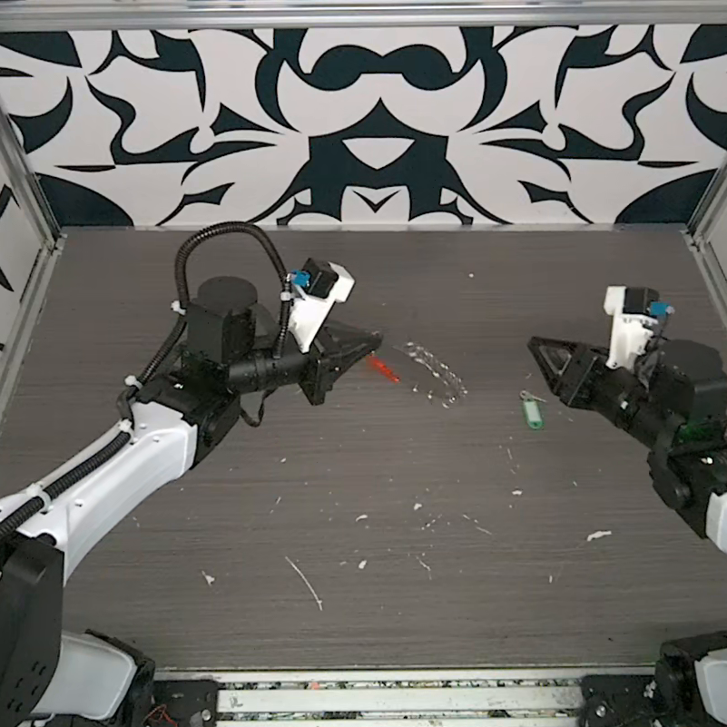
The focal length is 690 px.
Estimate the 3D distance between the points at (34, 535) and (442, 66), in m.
0.860
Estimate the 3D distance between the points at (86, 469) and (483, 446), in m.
0.605
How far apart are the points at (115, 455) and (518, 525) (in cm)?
57.5
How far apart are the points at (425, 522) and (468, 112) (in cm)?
63.8
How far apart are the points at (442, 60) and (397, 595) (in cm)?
75.5
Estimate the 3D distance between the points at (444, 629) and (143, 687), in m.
0.352
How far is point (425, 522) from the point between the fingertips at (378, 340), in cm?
27.6
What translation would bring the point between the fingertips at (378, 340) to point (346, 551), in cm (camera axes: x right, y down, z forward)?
-3.6, 27.3, 8.7
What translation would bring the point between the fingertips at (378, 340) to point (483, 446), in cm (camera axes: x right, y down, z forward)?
15.7, 16.0, 18.5
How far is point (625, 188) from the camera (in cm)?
123.3
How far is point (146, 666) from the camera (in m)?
0.674
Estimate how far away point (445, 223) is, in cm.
128.5
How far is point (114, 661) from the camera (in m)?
0.625
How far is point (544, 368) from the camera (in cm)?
78.7
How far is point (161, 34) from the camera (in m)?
1.000
